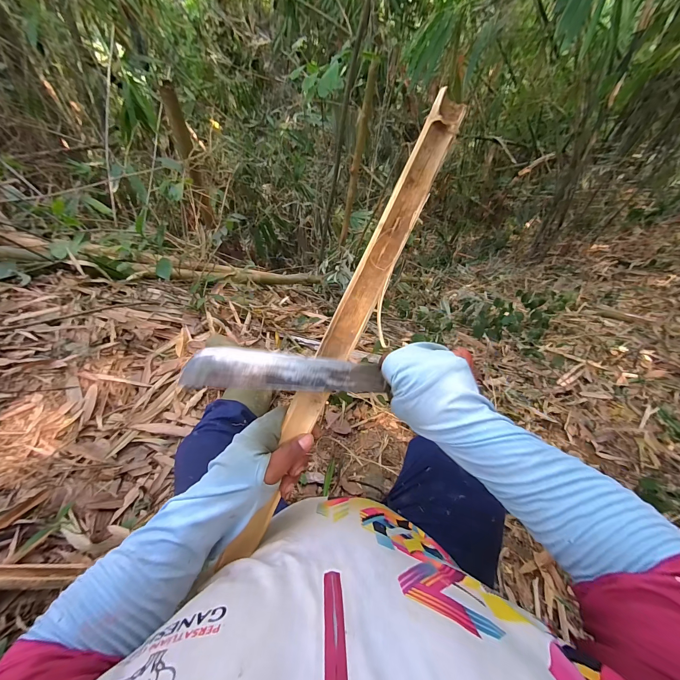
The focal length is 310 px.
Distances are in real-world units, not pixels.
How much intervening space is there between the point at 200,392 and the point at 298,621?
898 mm

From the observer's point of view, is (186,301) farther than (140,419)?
Yes

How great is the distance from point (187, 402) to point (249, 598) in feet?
2.713

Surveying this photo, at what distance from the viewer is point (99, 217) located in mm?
2077

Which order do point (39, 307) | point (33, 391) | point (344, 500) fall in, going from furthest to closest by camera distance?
point (39, 307) > point (33, 391) > point (344, 500)

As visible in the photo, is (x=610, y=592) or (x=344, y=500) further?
(x=344, y=500)

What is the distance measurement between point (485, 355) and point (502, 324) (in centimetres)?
33.1

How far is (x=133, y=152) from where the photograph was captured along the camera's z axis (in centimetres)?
200.6

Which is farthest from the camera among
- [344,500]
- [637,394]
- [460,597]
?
[637,394]

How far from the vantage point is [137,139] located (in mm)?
2099

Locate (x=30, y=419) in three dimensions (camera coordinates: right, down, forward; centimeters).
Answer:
(-82.7, 21.3, 82.4)

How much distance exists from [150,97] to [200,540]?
273.5cm

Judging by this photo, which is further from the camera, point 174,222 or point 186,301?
point 174,222

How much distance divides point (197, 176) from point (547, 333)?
2940mm

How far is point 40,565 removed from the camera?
621mm

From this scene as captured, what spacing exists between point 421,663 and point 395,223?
1.245 ft

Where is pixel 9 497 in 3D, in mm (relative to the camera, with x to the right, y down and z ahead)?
(-745, 356, 696)

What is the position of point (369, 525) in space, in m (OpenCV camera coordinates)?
(0.033, 0.209, 0.348)

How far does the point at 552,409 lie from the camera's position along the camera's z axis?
58.01 inches

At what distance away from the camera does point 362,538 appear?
1.058 feet

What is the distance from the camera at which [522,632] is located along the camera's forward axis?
20.6cm

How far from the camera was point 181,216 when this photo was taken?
7.070 feet

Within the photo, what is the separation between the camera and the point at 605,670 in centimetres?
18.6
